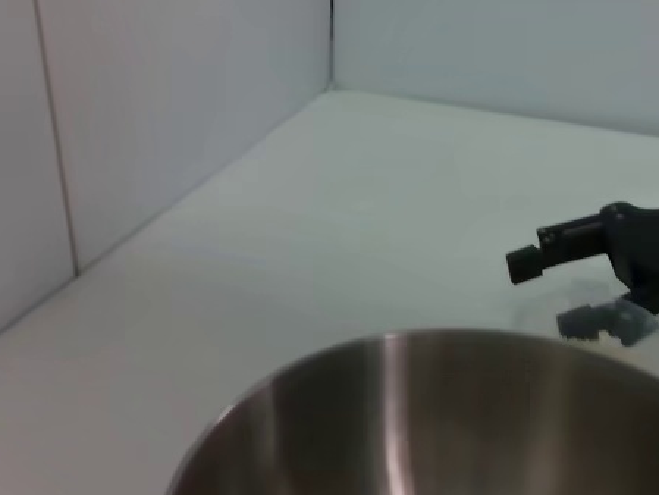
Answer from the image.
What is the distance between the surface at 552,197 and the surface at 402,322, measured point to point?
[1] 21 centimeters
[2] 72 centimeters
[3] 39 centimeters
[1] 21 centimeters
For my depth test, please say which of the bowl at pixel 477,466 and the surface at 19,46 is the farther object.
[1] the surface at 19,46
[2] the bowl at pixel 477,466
[1] the surface at 19,46
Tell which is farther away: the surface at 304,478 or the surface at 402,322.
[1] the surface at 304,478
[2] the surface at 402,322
[2] the surface at 402,322
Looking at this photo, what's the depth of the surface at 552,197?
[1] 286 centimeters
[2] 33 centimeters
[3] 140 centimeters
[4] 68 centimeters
[4] 68 centimeters
